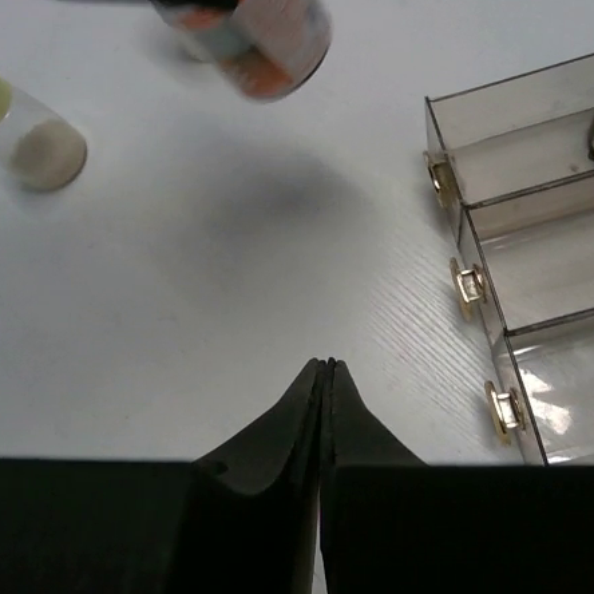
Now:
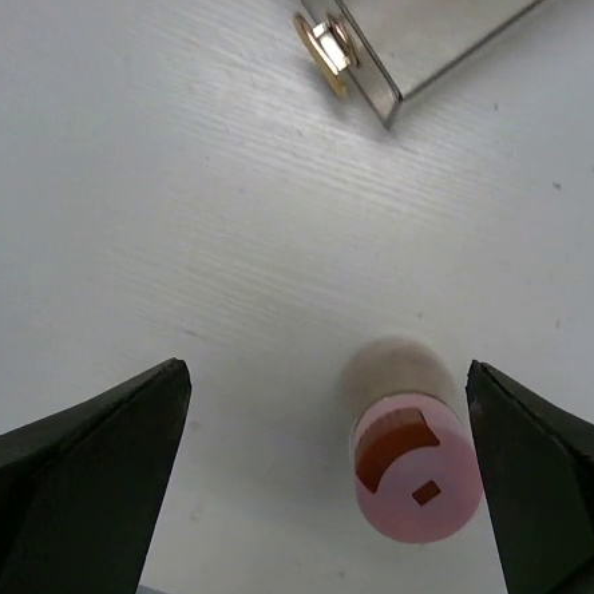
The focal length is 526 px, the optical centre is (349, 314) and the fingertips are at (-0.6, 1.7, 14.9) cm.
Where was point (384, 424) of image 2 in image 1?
out of view
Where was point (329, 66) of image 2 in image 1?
[501, 419]
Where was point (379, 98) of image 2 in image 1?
[531, 456]
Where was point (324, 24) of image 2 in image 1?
[507, 394]
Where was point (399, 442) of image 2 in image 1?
out of view
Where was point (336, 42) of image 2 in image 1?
[511, 407]
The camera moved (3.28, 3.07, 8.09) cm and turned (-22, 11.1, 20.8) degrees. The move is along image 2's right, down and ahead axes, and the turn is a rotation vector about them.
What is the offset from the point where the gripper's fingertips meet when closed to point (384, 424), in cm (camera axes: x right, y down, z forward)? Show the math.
Match in image 1: out of view, so can't triangulate
Depth by eye ~ 19.6 cm
Right of the camera = (x - centre x) * depth / focal length = (384 - 349) * 19.6 / 526 = 1.3 cm
Down from the camera = (y - centre y) * depth / focal length = (424 - 314) * 19.6 / 526 = 4.1 cm
From the fingertips = (right, down, depth) - fingertips = (1.3, 4.1, 19.6) - (-0.6, 1.7, 14.9) = (1.9, 2.4, 4.7) cm
Would closing now pinch that exact spot? no
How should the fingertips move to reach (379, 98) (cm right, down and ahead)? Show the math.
Match in image 1: (531, 456)
Lens distortion: small
Corrected for the turn = (531, 456) rotated by (22, -11.1, -20.8) degrees = (423, 201)
Parallax in y = 201 - 98 = 103 px
Pixels from centre = 201 - 314 = -113 px
Depth = (focal length * move down - pixels from centre * move ahead) / parallax = (526 * 3.07 - (-113) * 8.09) / 103 = (1614.82 - (-914.17)) / 103 = 2528.99 / 103 = 24.6 cm
Right of the camera = (x - centre x) * depth / focal length = (379 - 349) * 24.6 / 526 = 1.4 cm
Down from the camera = (y - centre y) * depth / focal length = (98 - 314) * 24.6 / 526 = -10.1 cm
From the fingertips = (right, down, depth) - fingertips = (1.4, -10.1, 24.6) - (-0.6, 1.7, 14.9) = (2.0, -11.8, 9.7) cm
Would closing now pinch that exact spot? no
